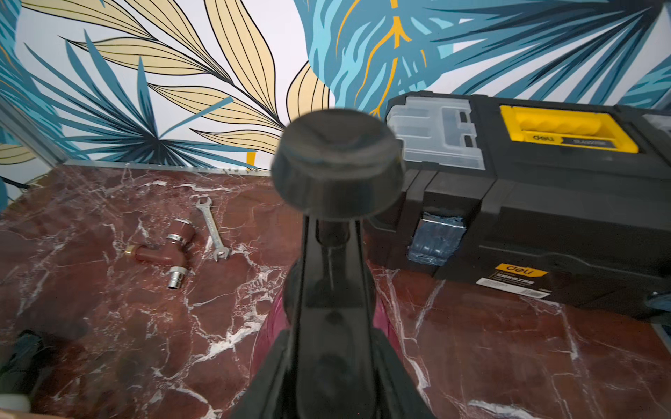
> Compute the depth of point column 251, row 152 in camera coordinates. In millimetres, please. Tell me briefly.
Relative to the camera, point column 251, row 152 sits at a depth of 512mm.
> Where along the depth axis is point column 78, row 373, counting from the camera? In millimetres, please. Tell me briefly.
The camera is separated from point column 78, row 373 by 300mm.
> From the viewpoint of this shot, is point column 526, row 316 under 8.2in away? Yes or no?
no
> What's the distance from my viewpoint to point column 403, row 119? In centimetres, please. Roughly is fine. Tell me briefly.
From where the picture was taken, point column 403, row 119 is about 29cm away.
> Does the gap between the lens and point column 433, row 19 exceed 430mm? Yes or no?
no
